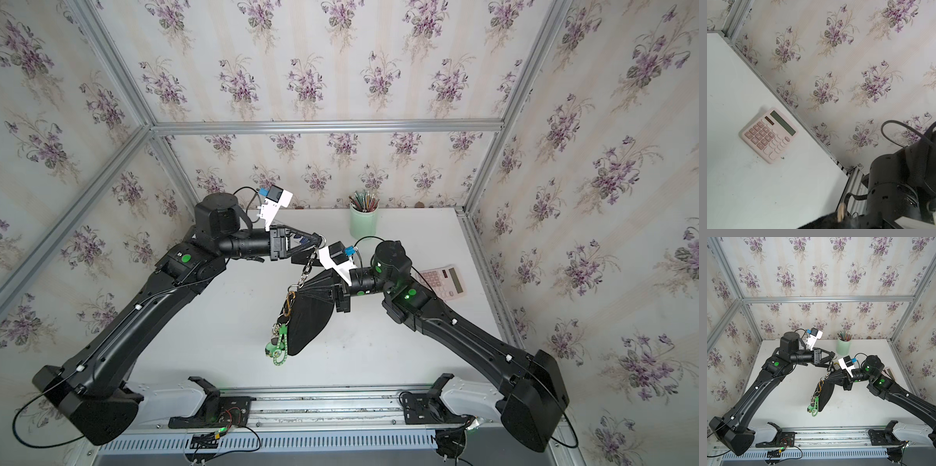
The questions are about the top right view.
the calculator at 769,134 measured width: 125 millimetres
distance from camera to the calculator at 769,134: 589 millimetres
